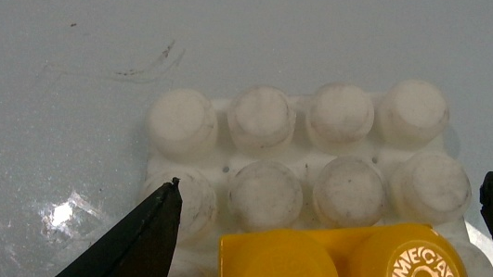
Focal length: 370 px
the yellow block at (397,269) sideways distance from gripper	right: 1.7cm
